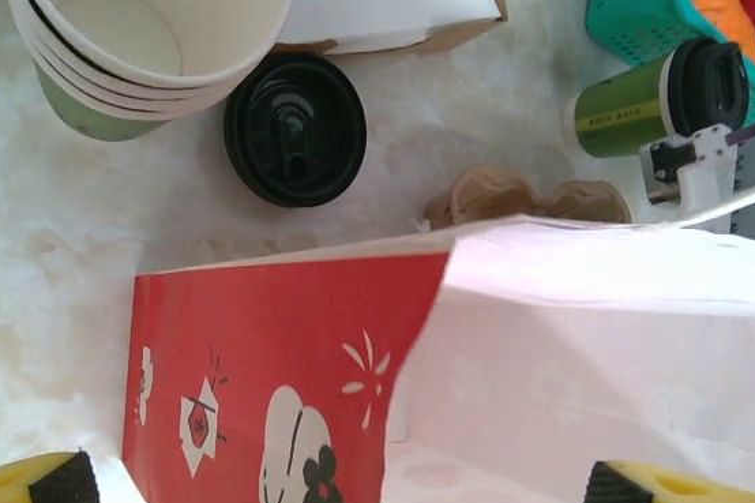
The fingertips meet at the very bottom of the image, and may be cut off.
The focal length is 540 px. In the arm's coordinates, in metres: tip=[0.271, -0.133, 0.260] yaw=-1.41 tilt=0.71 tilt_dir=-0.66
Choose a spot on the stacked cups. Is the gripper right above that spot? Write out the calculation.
Stacked cups: at (143, 38)
Going straight down, the gripper lands at: (108, 347)
Error right in the picture ≈ 0.005 m
Error up in the picture ≈ 0.154 m
Picture right, in the arm's axes = (cos(yaw), sin(yaw)) = (cos(-1.41), sin(-1.41)) = (0.160, -0.987)
Picture up, in the arm's axes = (-sin(yaw), cos(yaw)) = (0.987, 0.160)
Move = error right × picture right + error up × picture up = 0.005 × (0.160, -0.987) + 0.154 × (0.987, 0.160) = (0.153, 0.020) m
Target = tip + move = (0.271, -0.133) + (0.153, 0.020) = (0.424, -0.113) m
Distance to move = √(0.153² + 0.020²) = 0.154 m
Lined up (within 0.02 m)? 0.154 ≥ 0.02, so no
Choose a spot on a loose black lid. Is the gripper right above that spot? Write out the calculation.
Loose black lid: at (295, 126)
Going straight down, the gripper lands at: (108, 347)
Error right in the picture ≈ 0.103 m
Error up in the picture ≈ 0.135 m
Picture right, in the arm's axes = (cos(yaw), sin(yaw)) = (cos(-1.41), sin(-1.41)) = (0.160, -0.987)
Picture up, in the arm's axes = (-sin(yaw), cos(yaw)) = (0.987, 0.160)
Move = error right × picture right + error up × picture up = 0.103 × (0.160, -0.987) + 0.135 × (0.987, 0.160) = (0.150, -0.080) m
Target = tip + move = (0.271, -0.133) + (0.150, -0.080) = (0.421, -0.213) m
Distance to move = √(0.150² + (-0.080)²) = 0.170 m
Lined up (within 0.02 m)? 0.170 ≥ 0.02, so no
